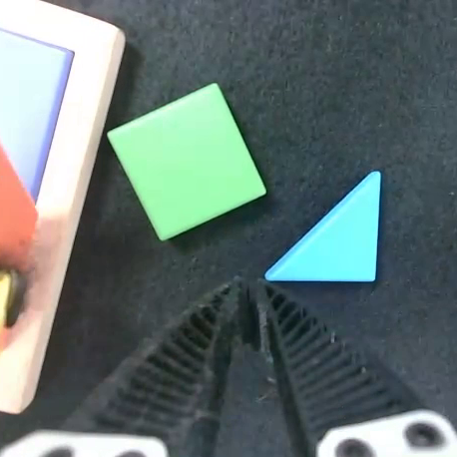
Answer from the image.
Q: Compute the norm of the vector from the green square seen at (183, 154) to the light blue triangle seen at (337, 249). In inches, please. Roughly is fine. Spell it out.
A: Two inches.
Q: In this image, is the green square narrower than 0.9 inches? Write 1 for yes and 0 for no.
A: 0
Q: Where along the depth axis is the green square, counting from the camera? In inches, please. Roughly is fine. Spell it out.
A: Five inches.
